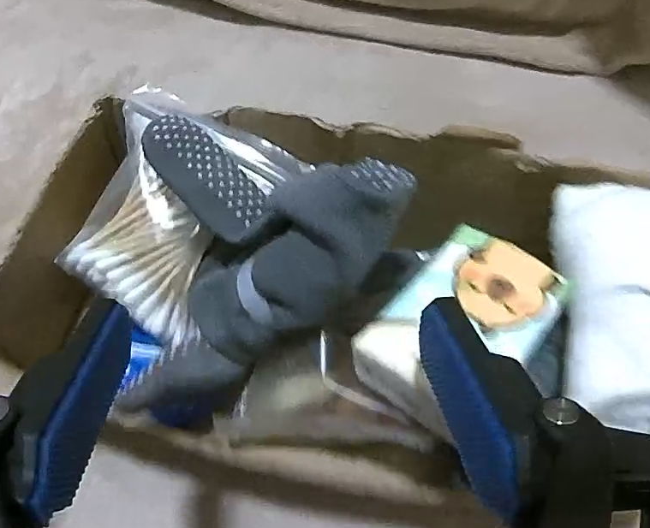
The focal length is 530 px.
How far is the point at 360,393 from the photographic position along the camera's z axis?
0.562 ft

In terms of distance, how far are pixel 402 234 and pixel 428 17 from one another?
0.182 metres

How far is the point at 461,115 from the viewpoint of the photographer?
0.967ft

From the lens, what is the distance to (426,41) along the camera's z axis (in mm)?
323

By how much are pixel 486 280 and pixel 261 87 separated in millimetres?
208

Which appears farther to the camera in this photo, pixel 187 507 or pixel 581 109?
pixel 581 109

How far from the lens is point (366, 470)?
19.2 centimetres

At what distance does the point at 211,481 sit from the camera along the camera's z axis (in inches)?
7.68

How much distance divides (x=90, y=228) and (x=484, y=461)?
16.7 centimetres

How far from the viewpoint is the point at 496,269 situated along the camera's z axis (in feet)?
0.550

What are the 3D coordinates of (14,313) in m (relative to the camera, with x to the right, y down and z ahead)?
(-0.118, 0.024, 0.179)

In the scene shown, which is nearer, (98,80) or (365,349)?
(365,349)

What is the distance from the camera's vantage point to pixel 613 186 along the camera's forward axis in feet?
0.567

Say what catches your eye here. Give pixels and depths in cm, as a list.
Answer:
- grey grippy sock (283, 255): 16.4 cm
- cardboard box (44, 255): 19.2 cm
- cartoon tissue pack (488, 290): 16.3 cm
- white sock roll (625, 281): 15.2 cm

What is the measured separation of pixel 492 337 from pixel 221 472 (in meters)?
0.116

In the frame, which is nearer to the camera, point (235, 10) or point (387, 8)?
point (387, 8)

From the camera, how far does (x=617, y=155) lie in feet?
0.894

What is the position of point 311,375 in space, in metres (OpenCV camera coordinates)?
(-0.004, 0.038, 0.177)
